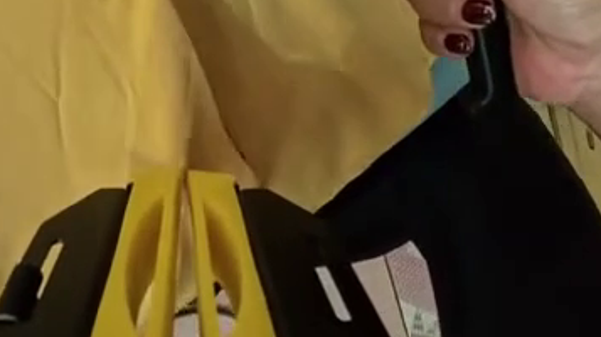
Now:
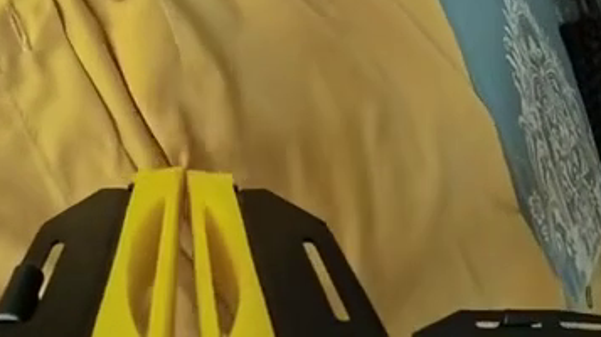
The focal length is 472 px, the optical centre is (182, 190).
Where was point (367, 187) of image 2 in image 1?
out of view
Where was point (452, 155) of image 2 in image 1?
out of view
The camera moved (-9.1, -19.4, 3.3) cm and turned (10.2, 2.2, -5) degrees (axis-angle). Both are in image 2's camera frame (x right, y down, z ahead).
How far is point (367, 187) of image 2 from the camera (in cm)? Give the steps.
Same point in image 1: out of view, so can't triangulate
Estimated depth ≈ 25.0 cm
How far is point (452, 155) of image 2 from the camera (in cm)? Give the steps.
Same point in image 1: out of view, so can't triangulate
Estimated depth ≈ 30.4 cm
